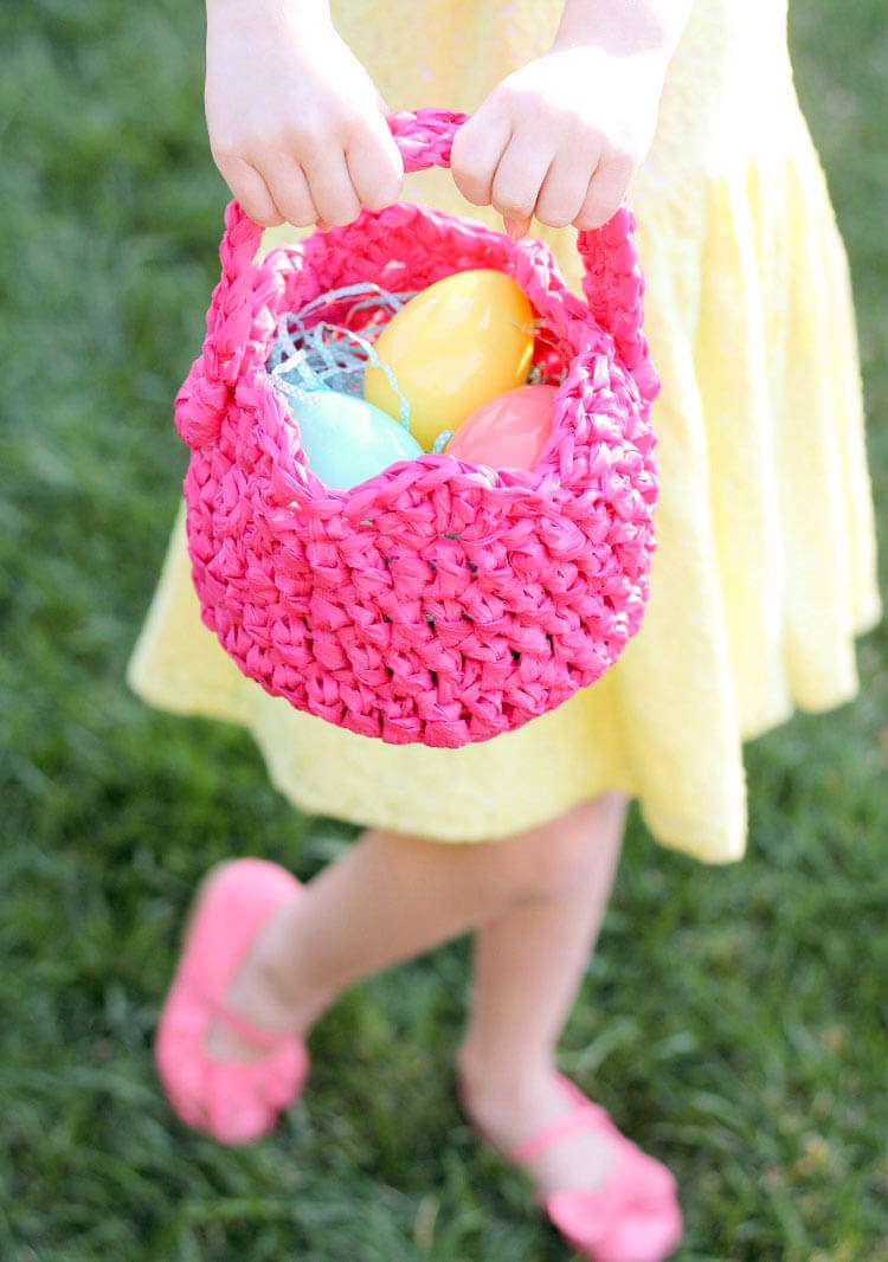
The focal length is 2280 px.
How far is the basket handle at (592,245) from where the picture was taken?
around 71.5 cm
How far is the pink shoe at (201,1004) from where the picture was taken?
around 105.4 cm
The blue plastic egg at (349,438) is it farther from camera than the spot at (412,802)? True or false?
false
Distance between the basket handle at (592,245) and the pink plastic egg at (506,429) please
around 6.6 cm
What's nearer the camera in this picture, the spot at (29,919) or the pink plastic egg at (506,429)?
the pink plastic egg at (506,429)
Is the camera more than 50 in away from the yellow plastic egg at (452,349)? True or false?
false
